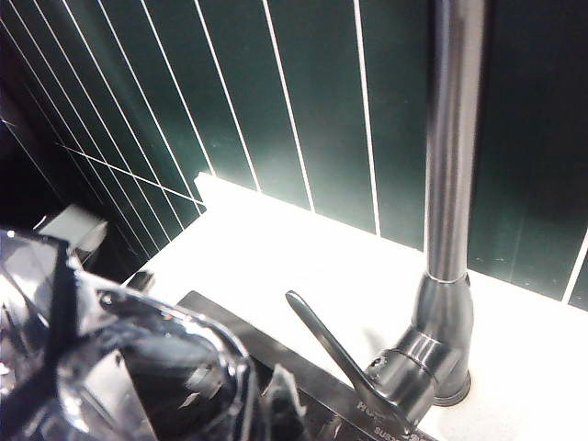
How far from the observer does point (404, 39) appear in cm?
25.9

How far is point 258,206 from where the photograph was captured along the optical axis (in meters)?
0.482

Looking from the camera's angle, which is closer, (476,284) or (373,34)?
(373,34)

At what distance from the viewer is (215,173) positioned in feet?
1.703

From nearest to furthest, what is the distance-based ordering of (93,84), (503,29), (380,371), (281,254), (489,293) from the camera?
(503,29) < (380,371) < (489,293) < (281,254) < (93,84)

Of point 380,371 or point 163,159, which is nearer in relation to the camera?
point 380,371

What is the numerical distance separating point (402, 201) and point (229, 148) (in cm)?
21.1

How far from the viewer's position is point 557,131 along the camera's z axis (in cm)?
23.6

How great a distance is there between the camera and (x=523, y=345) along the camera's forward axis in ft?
1.140

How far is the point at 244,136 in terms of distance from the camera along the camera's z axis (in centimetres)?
43.1

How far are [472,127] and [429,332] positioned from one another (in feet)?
0.488

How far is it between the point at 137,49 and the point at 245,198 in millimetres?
199

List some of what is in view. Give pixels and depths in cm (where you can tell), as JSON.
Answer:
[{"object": "mug", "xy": [118, 358]}, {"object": "faucet", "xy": [442, 340], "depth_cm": 27.1}]

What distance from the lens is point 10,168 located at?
0.861 meters

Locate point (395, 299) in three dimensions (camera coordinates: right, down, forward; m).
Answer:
(0.094, 0.079, 0.407)

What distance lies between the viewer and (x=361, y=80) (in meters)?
0.297

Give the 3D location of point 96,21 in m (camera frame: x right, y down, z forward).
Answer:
(-0.227, -0.222, 0.470)

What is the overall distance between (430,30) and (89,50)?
19.62 inches
